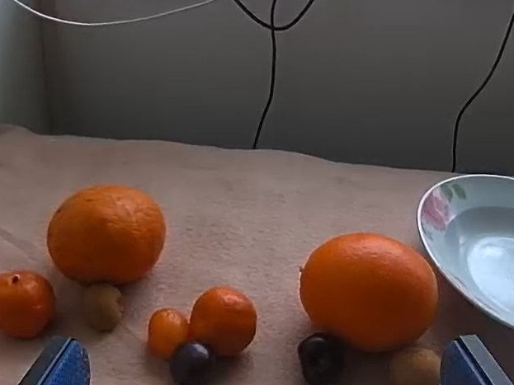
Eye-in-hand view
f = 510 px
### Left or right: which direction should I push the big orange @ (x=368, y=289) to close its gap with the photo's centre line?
left

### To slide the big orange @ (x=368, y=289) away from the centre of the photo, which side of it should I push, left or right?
left

